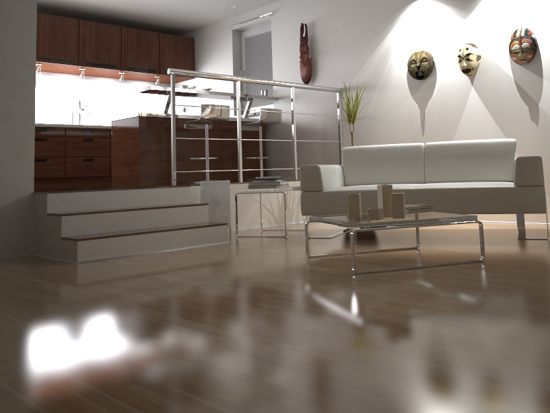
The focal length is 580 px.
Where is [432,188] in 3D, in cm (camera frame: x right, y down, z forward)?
(114, -13, 419)

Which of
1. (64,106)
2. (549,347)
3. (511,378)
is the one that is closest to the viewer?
(511,378)

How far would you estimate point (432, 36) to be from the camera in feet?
18.7

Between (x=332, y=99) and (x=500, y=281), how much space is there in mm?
4404

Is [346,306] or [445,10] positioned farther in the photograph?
[445,10]

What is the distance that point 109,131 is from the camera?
791 cm

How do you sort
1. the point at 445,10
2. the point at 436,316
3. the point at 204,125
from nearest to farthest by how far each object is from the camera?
the point at 436,316, the point at 445,10, the point at 204,125

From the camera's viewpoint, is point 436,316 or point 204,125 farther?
point 204,125

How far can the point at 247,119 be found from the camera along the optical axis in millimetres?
7346

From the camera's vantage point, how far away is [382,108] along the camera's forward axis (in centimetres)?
624

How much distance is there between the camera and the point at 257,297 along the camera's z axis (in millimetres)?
2566

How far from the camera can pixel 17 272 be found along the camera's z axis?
354cm

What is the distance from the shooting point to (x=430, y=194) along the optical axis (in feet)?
13.7

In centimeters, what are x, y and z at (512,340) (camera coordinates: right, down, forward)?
(71, 39, 179)

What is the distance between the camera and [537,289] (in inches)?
97.5

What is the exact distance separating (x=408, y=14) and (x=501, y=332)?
473 cm

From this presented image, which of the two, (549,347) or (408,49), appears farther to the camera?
(408,49)

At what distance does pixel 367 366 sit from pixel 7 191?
3433 millimetres

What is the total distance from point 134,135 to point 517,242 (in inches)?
164

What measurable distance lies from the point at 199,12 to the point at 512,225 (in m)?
5.01

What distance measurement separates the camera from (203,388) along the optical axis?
1.52 metres

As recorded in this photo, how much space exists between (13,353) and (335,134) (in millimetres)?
5267

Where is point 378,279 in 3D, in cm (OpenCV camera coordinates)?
(49, 34, 285)
